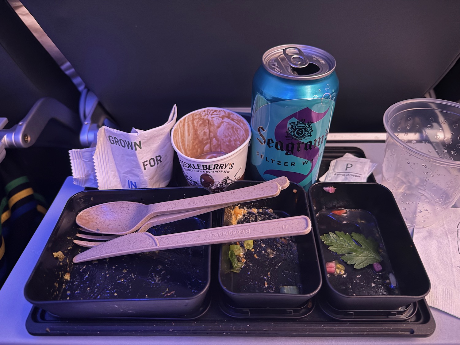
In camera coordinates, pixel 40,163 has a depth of 445 mm.
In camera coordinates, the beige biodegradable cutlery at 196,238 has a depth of 295 mm.
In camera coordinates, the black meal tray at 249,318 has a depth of 289 mm.
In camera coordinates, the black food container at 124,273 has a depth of 314 mm.
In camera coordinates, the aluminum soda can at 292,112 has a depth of 308 mm.
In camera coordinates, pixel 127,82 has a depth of 390 mm.
